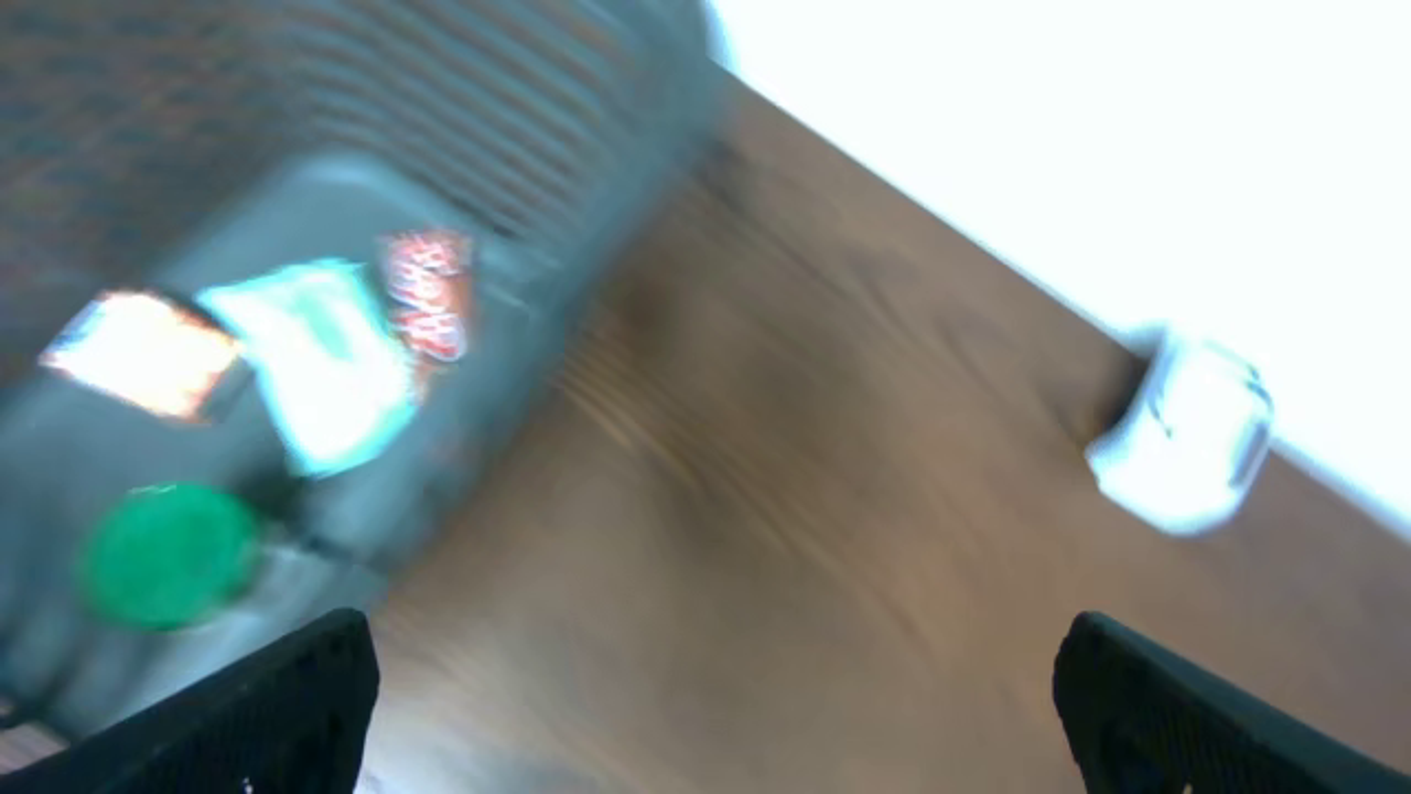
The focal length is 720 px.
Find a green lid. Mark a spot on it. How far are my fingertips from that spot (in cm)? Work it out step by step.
Where the fingertips would meet: at (704, 651), depth: about 9.5 cm
Green lid: at (173, 543), depth: about 31.8 cm
Forward = object depth - fingertip depth = 31.8 - 9.5 = 22.3 cm
Right of the fingertips: about -24.1 cm
Down from the fingertips: about 3.2 cm
Straight-line distance = sqrt(forward^2 + right^2 + down^2) = sqrt(22.3^2 + (-24.1)^2 + 3.2^2) = 33.0 cm
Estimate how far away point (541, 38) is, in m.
0.344
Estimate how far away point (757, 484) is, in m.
0.522
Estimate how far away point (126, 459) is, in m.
0.404
